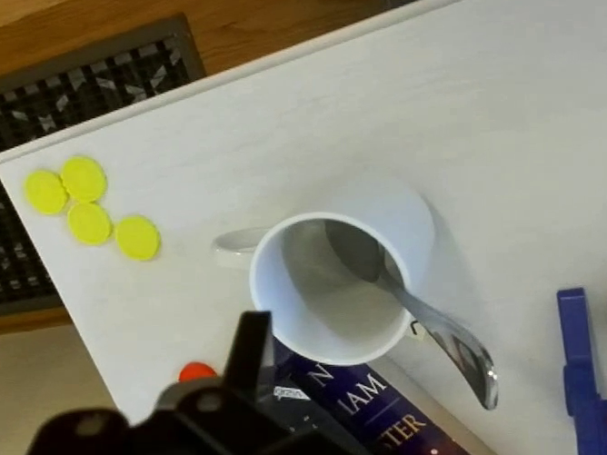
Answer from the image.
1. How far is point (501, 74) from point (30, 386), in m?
1.029m
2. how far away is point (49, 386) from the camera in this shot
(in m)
1.110m
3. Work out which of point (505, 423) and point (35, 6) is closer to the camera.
Point (505, 423)
